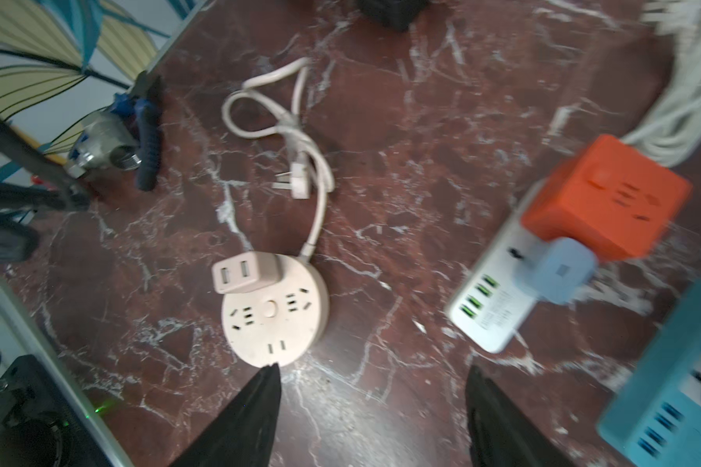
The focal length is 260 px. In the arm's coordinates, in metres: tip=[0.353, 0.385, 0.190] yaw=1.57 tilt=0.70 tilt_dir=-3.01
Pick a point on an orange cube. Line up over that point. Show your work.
Orange cube: pixel (604, 197)
Going straight down, the gripper lands at: (388, 325)
Error right in the picture ≈ 0.145 m
Error up in the picture ≈ 0.087 m
Picture right, in the arm's axes = (cos(yaw), sin(yaw)) = (cos(1.57), sin(1.57)) = (0.001, 1.000)
Picture up, in the arm's axes = (-sin(yaw), cos(yaw)) = (-1.000, 0.001)
Move = error right × picture right + error up × picture up = 0.145 × (0.001, 1.000) + 0.087 × (-1.000, 0.001) = (-0.087, 0.145) m
Target = tip + move = (0.353, 0.385) + (-0.087, 0.145) = (0.266, 0.530) m
Length of the move = √((-0.087)² + 0.145²) = 0.169 m
Already lined up (within 0.02 m)? 0.169 ≥ 0.02, so no
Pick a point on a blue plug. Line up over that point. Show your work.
Blue plug: pixel (563, 270)
Going straight down, the gripper lands at: (388, 325)
Error right in the picture ≈ 0.126 m
Error up in the picture ≈ 0.044 m
Picture right, in the arm's axes = (cos(yaw), sin(yaw)) = (cos(1.57), sin(1.57)) = (0.001, 1.000)
Picture up, in the arm's axes = (-sin(yaw), cos(yaw)) = (-1.000, 0.001)
Move = error right × picture right + error up × picture up = 0.126 × (0.001, 1.000) + 0.044 × (-1.000, 0.001) = (-0.044, 0.126) m
Target = tip + move = (0.353, 0.385) + (-0.044, 0.126) = (0.309, 0.511) m
Length of the move = √((-0.044)² + 0.126²) = 0.133 m
Already lined up (within 0.02 m)? 0.133 ≥ 0.02, so no
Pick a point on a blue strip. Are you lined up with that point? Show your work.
Blue strip: pixel (668, 405)
Going straight down, the gripper lands at: (388, 325)
Error right in the picture ≈ 0.213 m
Error up in the picture ≈ -0.046 m
Picture right, in the arm's axes = (cos(yaw), sin(yaw)) = (cos(1.57), sin(1.57)) = (0.001, 1.000)
Picture up, in the arm's axes = (-sin(yaw), cos(yaw)) = (-1.000, 0.001)
Move = error right × picture right + error up × picture up = 0.213 × (0.001, 1.000) + (-0.046) × (-1.000, 0.001) = (0.046, 0.213) m
Target = tip + move = (0.353, 0.385) + (0.046, 0.213) = (0.399, 0.598) m
Length of the move = √(0.046² + 0.213²) = 0.218 m
Lined up (within 0.02 m)? 0.218 ≥ 0.02, so no
